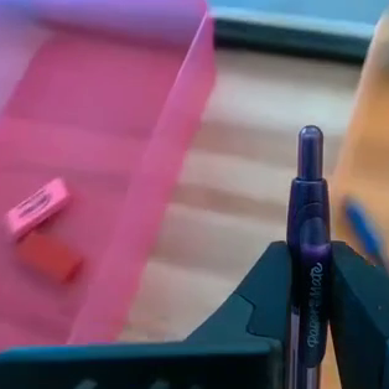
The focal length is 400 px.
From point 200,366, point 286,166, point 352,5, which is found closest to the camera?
point 200,366

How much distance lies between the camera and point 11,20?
1.217 ft

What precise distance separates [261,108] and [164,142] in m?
0.095

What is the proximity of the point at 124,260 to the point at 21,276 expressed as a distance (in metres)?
0.096

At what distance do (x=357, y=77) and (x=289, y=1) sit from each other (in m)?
0.097

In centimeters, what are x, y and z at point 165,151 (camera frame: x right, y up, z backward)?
(-1.8, 2.8, -27.6)

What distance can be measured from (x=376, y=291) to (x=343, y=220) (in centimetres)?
20.8

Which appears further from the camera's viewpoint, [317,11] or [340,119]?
[317,11]

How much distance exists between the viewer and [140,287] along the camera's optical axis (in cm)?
29.1

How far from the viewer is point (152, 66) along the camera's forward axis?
0.362m

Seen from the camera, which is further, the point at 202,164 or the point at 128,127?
the point at 128,127

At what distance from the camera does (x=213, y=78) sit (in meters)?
0.335

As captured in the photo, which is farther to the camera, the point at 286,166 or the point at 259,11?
the point at 259,11

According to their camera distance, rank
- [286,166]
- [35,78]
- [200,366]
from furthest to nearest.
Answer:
[35,78], [286,166], [200,366]

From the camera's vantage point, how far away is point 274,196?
28.9 cm

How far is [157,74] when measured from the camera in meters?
0.357

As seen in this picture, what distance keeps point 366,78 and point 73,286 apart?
259 mm

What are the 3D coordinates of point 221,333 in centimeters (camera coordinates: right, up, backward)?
(0.4, -2.1, -6.2)

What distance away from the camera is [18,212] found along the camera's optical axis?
0.324 meters

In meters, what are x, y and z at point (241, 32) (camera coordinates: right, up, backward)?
(0.039, 0.136, -0.336)

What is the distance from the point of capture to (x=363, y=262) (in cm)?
8.6

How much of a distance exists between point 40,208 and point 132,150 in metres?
0.079

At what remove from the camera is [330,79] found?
0.313 meters
